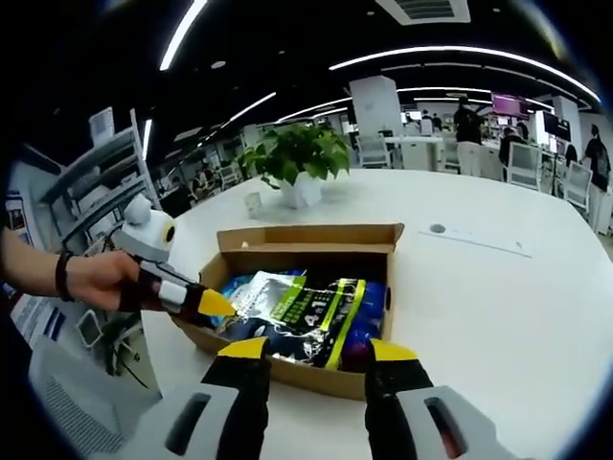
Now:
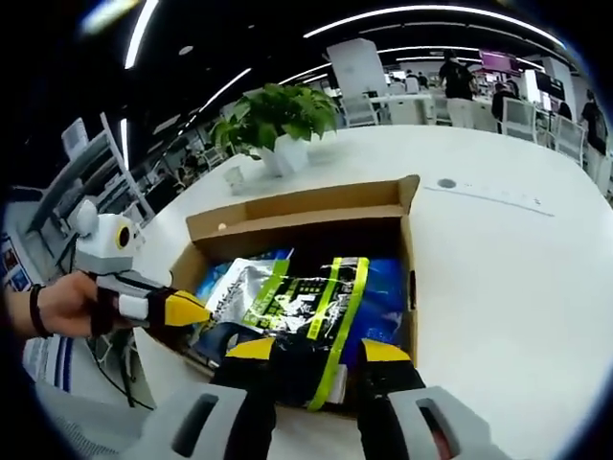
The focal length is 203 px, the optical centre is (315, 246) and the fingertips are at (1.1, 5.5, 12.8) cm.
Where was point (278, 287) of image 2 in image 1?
[297, 295]
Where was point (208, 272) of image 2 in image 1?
[229, 281]
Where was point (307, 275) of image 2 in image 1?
[320, 288]
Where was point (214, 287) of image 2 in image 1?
[234, 292]
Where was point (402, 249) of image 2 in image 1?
[385, 275]
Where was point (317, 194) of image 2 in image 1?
[326, 229]
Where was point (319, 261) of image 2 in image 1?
[329, 279]
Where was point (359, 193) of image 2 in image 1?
[360, 232]
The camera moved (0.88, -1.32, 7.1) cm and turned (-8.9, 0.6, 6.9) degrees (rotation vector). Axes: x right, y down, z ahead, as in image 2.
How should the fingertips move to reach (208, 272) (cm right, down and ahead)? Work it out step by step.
Match in image 1: (229, 281)
Lens distortion: too large to triangulate
Estimated depth ~ 28.7 cm
Right of the camera ~ -17.0 cm
Down from the camera ~ 4.2 cm
From the fingertips = (right, down, depth) - fingertips = (-17.0, 4.2, 28.7) - (1.1, 5.5, 12.8) = (-18.1, -1.3, 15.9) cm
Between the fingers? no
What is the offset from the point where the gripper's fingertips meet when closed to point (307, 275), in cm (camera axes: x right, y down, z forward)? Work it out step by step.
Match in image 1: (320, 288)
Lens distortion: small
With the camera's turn undone = (320, 288) rotated by (8.9, -0.6, -6.9) degrees = (321, 255)
Disparity in y = 255 - 275 = -20 px
Pixels from centre = 255 - 246 = 9 px
Depth = (focal length * move down - pixels from centre * move ahead) / disparity = (203 * (-1.32) - 9 * 7.1) / (-20) = (-267.96 - 63.9) / (-20) = -331.86 / (-20) = 16.6 cm
Right of the camera = (x - centre x) * depth / focal length = (307 - 315) * 16.6 / 203 = -0.7 cm
Down from the camera = (y - centre y) * depth / focal length = (275 - 246) * 16.6 / 203 = 2.4 cm
From the fingertips = (right, down, depth) - fingertips = (-0.7, 2.4, 16.6) - (1.1, 5.5, 12.8) = (-1.8, -3.1, 3.8) cm
Between the fingers? no
